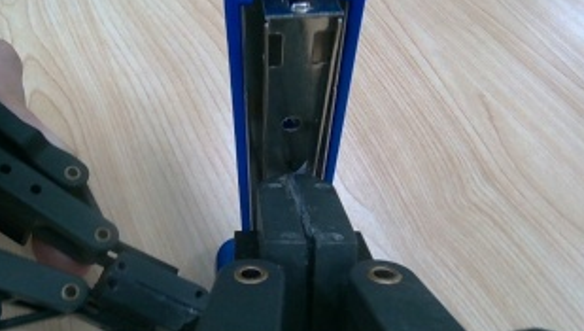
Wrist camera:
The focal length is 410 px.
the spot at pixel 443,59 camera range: 25.2cm
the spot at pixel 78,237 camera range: 11.8cm
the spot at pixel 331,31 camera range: 8.2cm
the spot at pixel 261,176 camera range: 10.7cm
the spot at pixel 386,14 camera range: 27.0cm
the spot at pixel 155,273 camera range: 12.5cm
